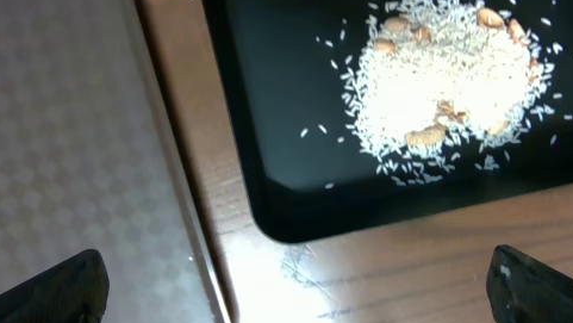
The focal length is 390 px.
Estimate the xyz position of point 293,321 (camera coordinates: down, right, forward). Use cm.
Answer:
(11.7, 0.5, 28.9)

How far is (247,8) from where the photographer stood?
25.8 centimetres

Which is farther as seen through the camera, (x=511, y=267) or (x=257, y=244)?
(x=257, y=244)

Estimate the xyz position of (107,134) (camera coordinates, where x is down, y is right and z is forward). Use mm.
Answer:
(-19, -125, 270)

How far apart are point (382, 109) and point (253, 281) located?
0.506 feet

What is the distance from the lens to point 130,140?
0.886ft

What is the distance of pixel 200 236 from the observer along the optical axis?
0.912 ft

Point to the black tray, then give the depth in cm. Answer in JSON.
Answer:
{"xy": [268, 178], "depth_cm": 27.2}

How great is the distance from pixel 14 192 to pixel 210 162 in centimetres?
14.1

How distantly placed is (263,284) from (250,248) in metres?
0.028

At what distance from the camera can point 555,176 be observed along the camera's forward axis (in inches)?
10.12

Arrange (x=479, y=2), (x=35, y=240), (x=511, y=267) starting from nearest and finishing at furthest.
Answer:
(x=511, y=267), (x=479, y=2), (x=35, y=240)

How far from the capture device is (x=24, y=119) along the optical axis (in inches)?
10.57

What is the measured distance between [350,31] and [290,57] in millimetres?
45

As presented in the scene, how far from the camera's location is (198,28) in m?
0.262

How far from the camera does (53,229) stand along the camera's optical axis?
278mm

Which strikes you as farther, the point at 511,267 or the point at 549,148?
the point at 549,148

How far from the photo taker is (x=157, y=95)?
10.41 inches
